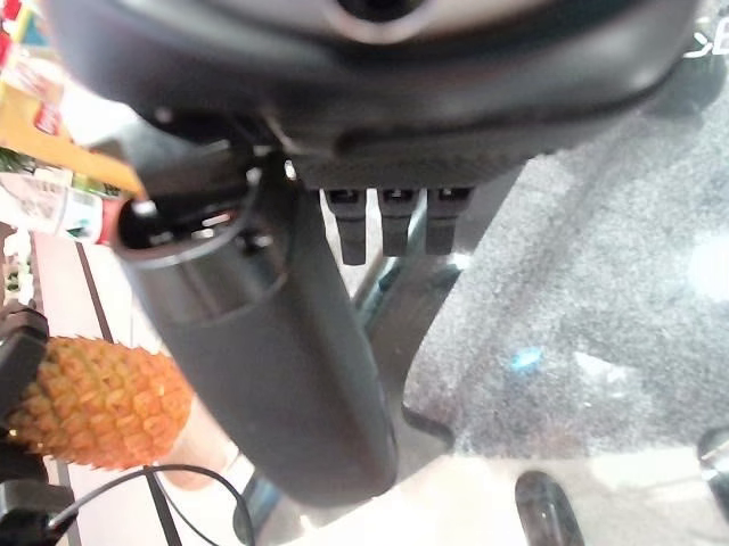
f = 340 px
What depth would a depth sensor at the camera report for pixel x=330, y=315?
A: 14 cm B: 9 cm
B: 9 cm
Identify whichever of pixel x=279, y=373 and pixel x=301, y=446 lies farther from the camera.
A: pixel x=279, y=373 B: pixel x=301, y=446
B: pixel x=301, y=446
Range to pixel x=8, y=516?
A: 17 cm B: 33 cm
A: 17 cm
